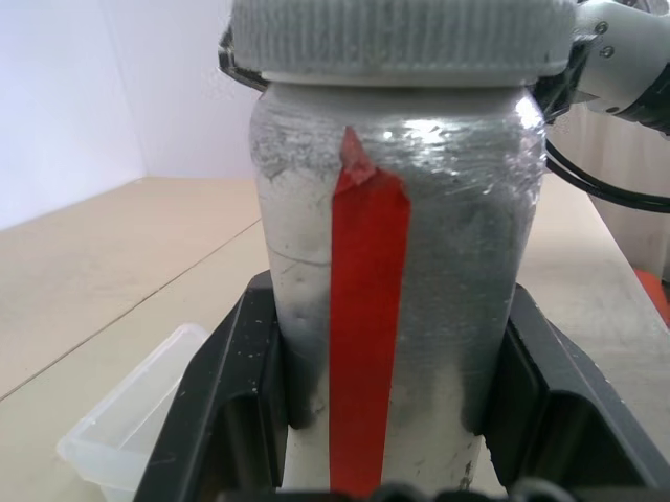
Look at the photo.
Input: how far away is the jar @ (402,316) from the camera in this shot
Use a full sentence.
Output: From where the picture was taken, the jar @ (402,316) is about 0.060 meters away.
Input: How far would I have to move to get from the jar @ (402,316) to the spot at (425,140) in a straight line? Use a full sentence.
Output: Between the jar @ (402,316) and the spot at (425,140), the distance is 0.025 meters.
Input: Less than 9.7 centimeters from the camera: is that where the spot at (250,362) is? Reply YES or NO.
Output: YES.
